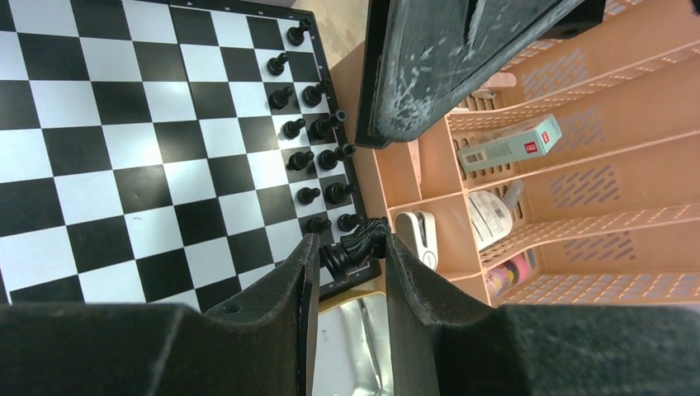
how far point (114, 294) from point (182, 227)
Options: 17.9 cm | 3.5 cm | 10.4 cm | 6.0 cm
6.0 cm
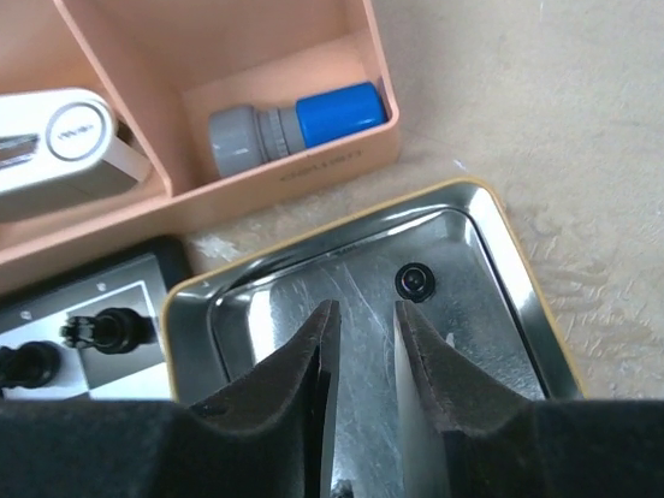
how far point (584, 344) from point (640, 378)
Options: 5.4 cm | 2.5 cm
2.5 cm
